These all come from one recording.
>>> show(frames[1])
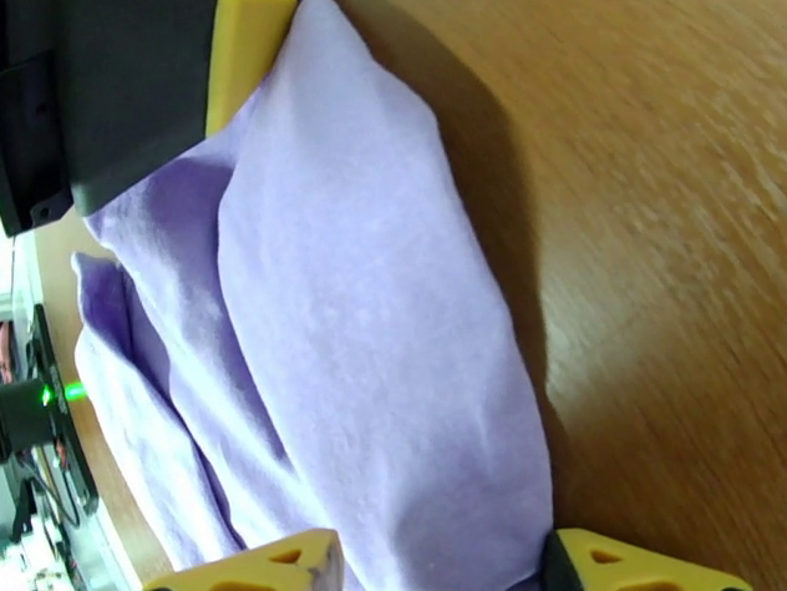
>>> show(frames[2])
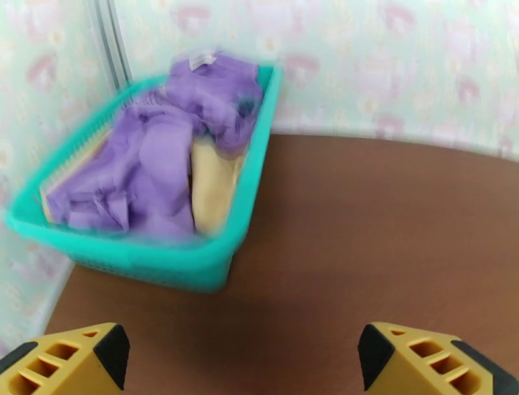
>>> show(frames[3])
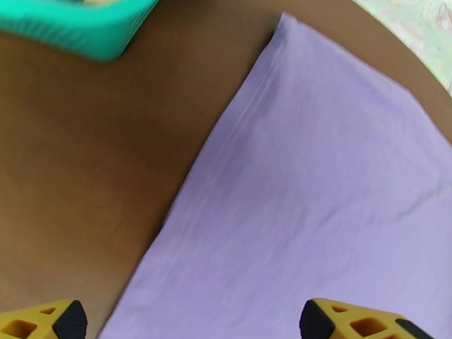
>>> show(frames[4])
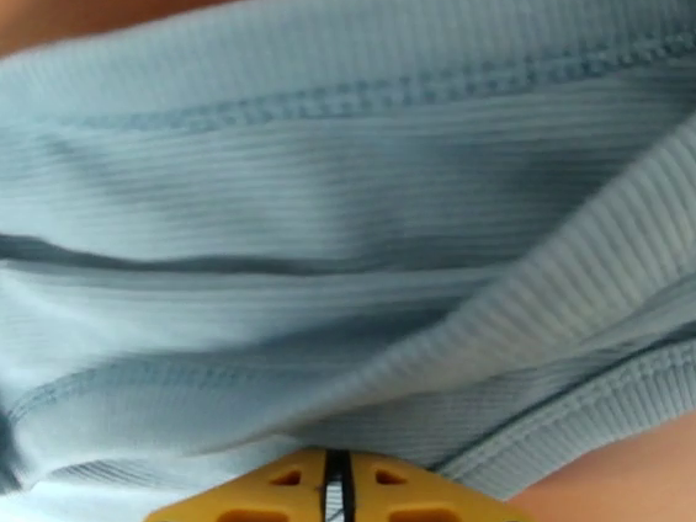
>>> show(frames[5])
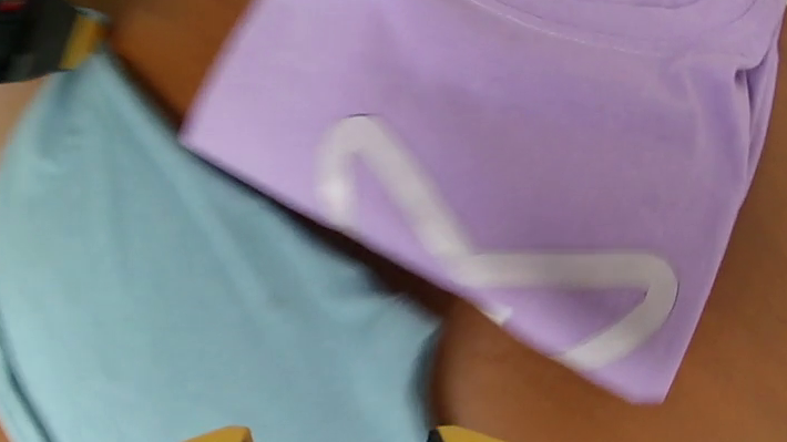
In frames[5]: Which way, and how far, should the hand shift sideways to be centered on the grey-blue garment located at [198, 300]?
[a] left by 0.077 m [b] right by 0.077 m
[a]

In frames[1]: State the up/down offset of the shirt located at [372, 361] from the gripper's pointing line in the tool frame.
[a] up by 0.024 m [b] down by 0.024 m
[a]

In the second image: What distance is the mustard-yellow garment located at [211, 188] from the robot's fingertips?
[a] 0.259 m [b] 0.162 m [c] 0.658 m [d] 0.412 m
[b]

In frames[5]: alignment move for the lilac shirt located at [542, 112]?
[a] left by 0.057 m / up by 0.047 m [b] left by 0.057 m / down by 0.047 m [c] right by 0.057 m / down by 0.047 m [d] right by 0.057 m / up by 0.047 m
[d]

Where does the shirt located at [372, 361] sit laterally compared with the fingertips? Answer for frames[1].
Left by 0.019 m.

